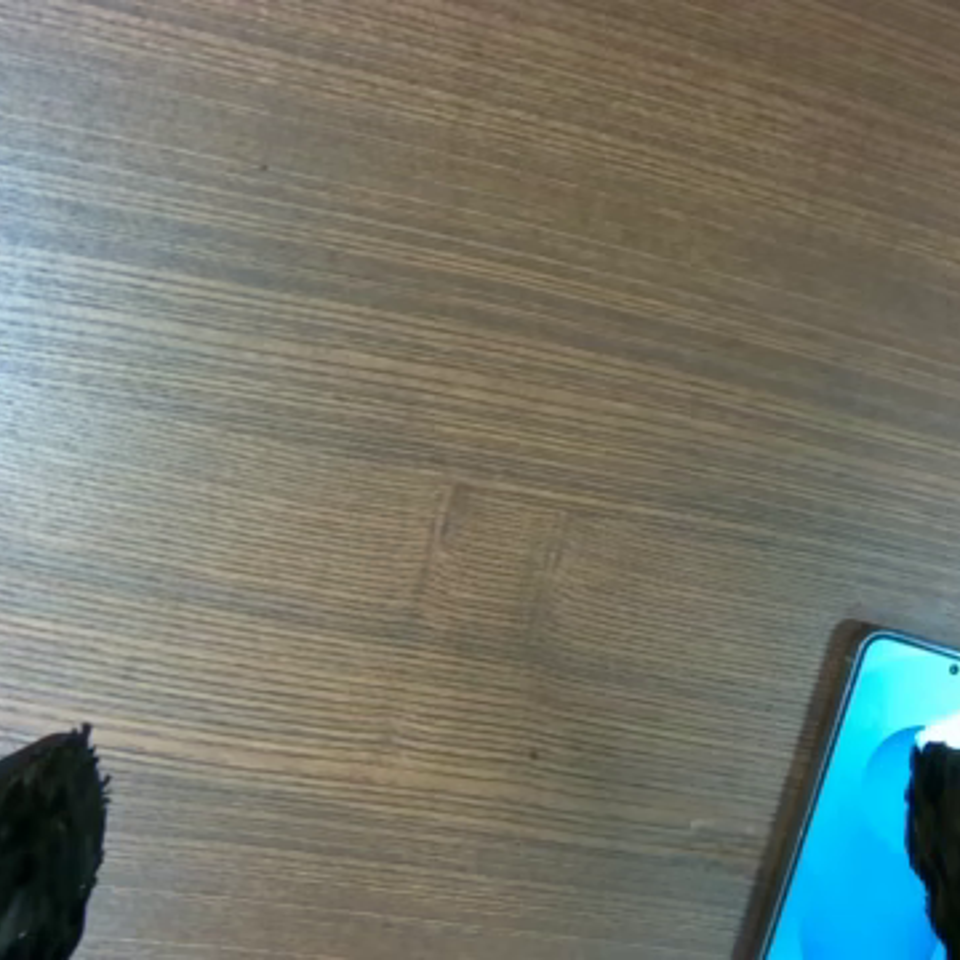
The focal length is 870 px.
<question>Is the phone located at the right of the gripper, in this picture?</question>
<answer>yes</answer>
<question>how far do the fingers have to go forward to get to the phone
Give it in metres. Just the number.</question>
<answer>0.155</answer>
